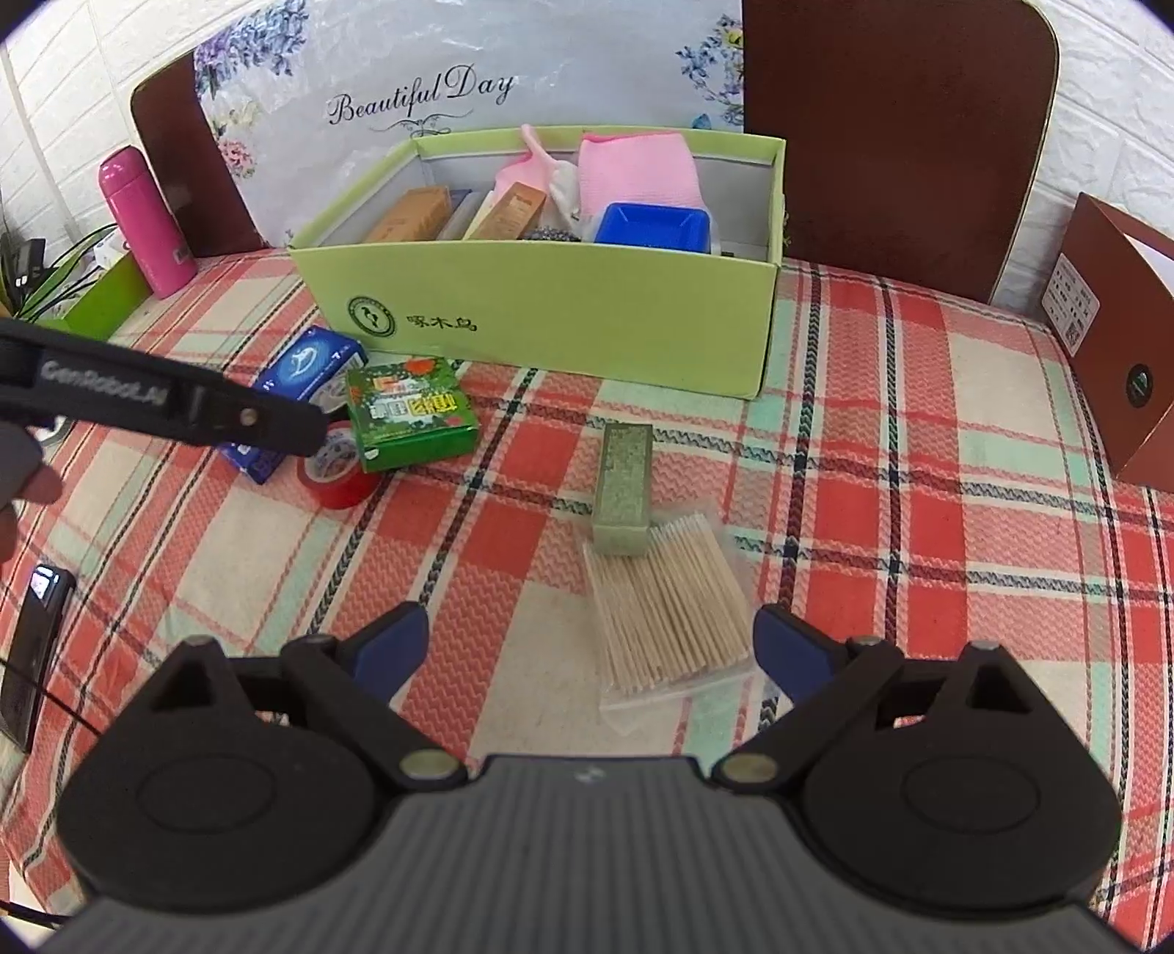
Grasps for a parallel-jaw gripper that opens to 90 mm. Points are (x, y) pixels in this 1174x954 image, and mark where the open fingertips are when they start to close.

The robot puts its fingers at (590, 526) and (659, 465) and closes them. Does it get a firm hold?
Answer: No

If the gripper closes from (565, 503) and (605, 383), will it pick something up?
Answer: No

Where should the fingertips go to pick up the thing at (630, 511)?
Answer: [[577, 493], [675, 496]]

